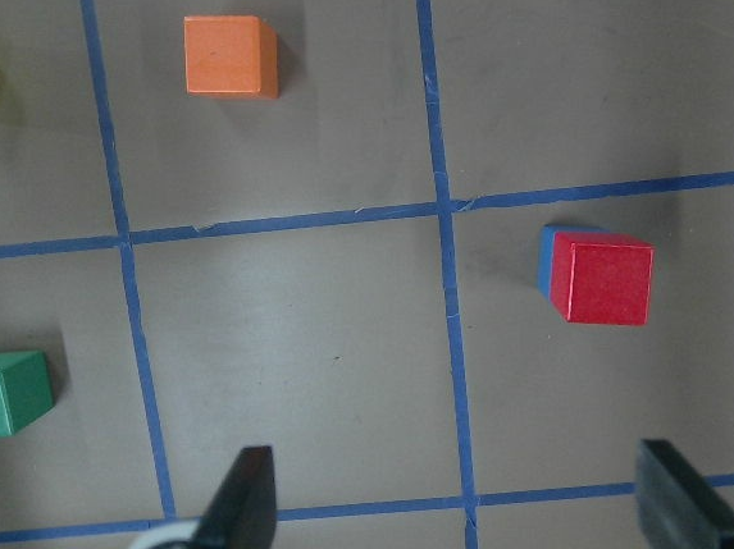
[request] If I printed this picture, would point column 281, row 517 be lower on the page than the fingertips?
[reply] Yes.
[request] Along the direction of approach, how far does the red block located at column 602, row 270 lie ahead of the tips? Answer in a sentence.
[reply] The axial distance from the jaws to the red block located at column 602, row 270 is 19.2 centimeters.
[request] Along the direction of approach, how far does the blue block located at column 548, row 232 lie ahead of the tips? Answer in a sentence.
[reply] The axial distance from the jaws to the blue block located at column 548, row 232 is 26.9 centimeters.
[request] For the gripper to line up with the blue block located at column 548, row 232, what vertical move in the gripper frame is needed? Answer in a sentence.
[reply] In the end effector's frame, the blue block located at column 548, row 232's up/down displacement from the approach line is 3.5 centimeters up.
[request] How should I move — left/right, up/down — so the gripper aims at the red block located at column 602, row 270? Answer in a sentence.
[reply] The end effector points straight at the red block located at column 602, row 270 after shifting 10.2 centimeters to the right and 2.0 centimeters up.
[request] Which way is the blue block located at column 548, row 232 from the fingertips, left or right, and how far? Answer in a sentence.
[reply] The left/right displacement of the blue block located at column 548, row 232 relative to the tool tip is 8.8 centimeters to the right.
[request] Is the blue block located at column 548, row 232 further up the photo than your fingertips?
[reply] Yes.
